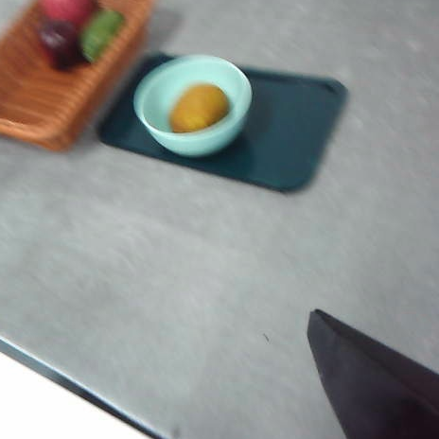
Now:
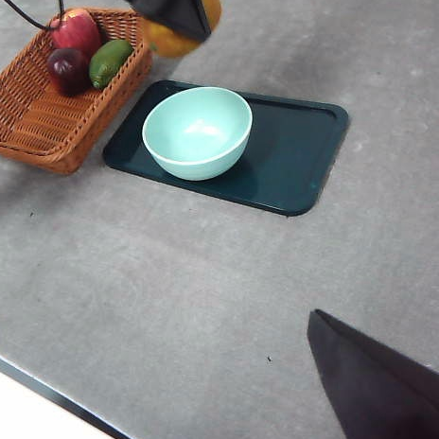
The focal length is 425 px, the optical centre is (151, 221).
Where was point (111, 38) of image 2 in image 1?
[103, 8]
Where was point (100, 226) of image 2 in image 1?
[96, 205]
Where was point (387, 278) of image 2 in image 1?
[384, 256]
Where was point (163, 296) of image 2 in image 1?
[160, 275]
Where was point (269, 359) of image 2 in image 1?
[267, 337]
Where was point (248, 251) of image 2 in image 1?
[245, 229]
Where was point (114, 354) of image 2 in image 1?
[111, 332]
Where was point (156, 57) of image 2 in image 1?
[149, 28]
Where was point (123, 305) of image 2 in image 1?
[120, 284]
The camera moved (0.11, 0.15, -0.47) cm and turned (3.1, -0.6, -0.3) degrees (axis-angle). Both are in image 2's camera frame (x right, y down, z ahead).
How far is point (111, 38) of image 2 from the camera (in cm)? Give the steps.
Match in image 1: (103, 8)
Lens distortion: small
With the camera's turn undone = (103, 8) rotated by (-3.1, 0.6, 0.3) degrees = (110, 36)
Disparity in y = 36 - 38 = -2 px, too small to triangulate
Depth ~ 65.4 cm
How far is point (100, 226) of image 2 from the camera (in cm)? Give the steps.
Match in image 1: (96, 205)
Lens distortion: small
With the camera's turn undone = (96, 205) rotated by (-3.1, 0.6, 0.3) degrees = (101, 228)
Disparity in y = 228 - 226 = 2 px, too small to triangulate
Depth ~ 48.9 cm
